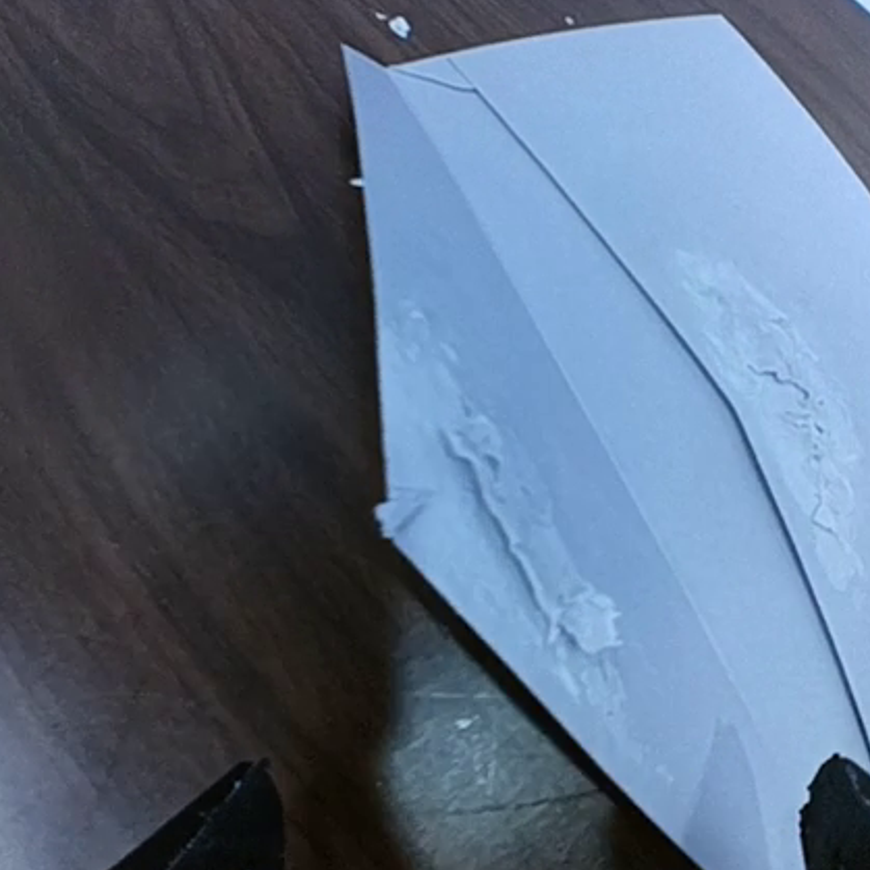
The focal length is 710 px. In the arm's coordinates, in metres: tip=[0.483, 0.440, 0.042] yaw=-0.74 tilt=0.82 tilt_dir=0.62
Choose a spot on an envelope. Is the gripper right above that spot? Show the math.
Envelope: at (752, 420)
Where the gripper would land: (517, 795)
Error right in the image ≈ 0.051 m
Error up in the image ≈ 0.073 m
Image right, in the arm's axes = (cos(yaw), sin(yaw)) = (cos(-0.74), sin(-0.74)) = (0.738, -0.674)
Image up, in the arm's axes = (-sin(yaw), cos(yaw)) = (0.674, 0.738)
Move = error right × image right + error up × image up = 0.051 × (0.738, -0.674) + 0.073 × (0.674, 0.738) = (0.087, 0.019) m
Target = tip + move = (0.483, 0.440) + (0.087, 0.019) = (0.570, 0.459) m
Length of the move = √(0.087² + 0.019²) = 0.089 m
Lined up (within 0.02 m)? 0.089 ≥ 0.02, so no
